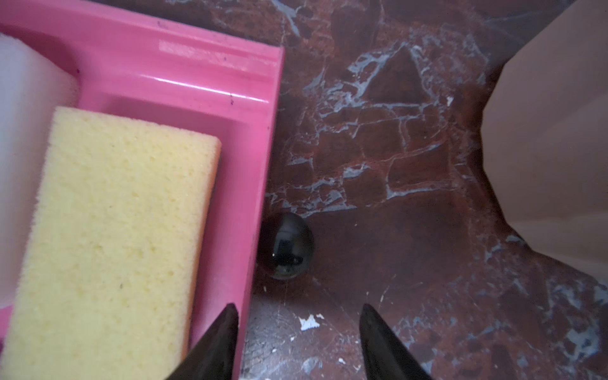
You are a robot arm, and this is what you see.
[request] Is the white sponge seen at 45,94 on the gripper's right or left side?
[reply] left
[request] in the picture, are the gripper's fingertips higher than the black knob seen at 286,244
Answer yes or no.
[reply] no
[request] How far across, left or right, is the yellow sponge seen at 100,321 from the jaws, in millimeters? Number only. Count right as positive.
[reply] -87
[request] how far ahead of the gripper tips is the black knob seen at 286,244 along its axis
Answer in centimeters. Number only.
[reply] 2.8
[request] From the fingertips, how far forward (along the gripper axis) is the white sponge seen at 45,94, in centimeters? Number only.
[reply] 4.3
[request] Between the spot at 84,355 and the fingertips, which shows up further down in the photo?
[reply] the spot at 84,355
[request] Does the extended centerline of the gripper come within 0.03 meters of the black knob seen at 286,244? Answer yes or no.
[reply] yes
